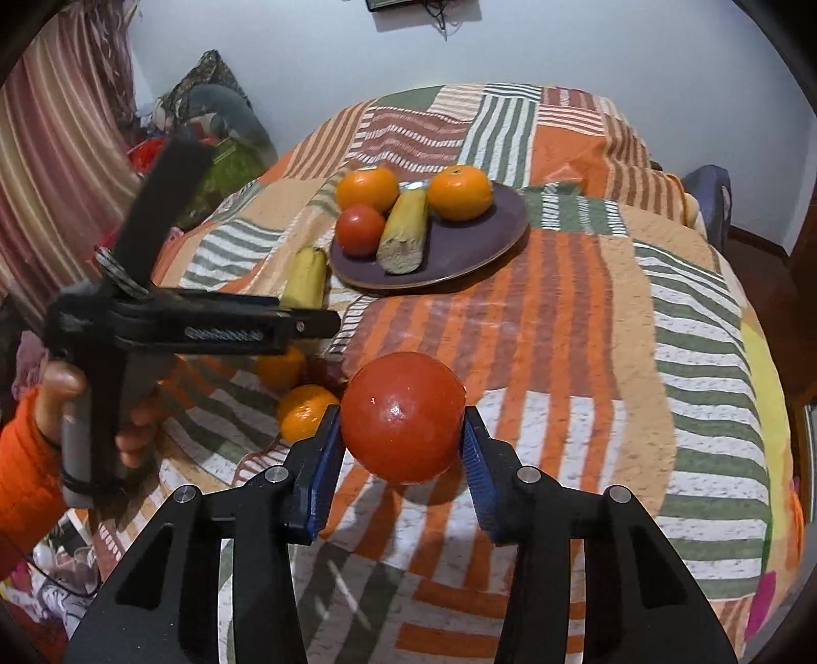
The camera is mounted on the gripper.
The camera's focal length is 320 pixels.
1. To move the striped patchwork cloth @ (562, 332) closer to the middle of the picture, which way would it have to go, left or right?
left
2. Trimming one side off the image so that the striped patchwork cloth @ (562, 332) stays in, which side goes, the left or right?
left
